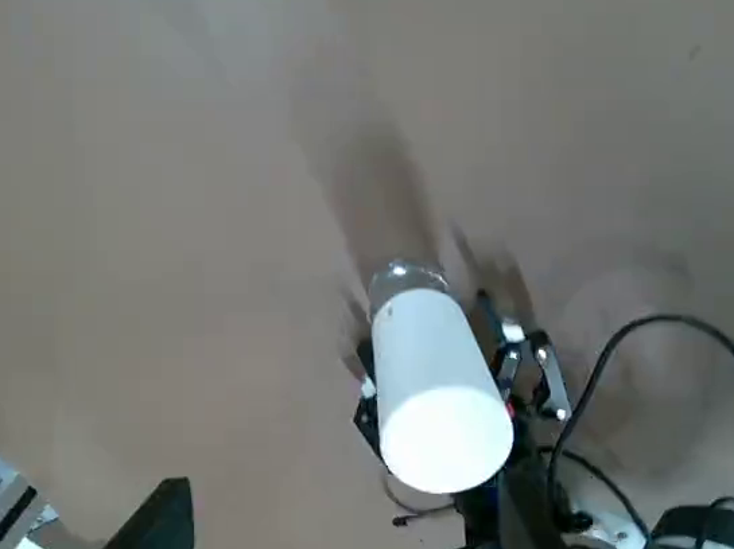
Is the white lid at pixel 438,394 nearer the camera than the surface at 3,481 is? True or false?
True

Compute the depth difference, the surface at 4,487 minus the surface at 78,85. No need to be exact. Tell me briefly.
by 95 millimeters

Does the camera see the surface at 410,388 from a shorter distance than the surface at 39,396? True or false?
True

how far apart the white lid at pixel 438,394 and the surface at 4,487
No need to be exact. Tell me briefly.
Around 413 millimeters, point to point.

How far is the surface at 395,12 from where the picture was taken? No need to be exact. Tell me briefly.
323 millimeters from the camera.

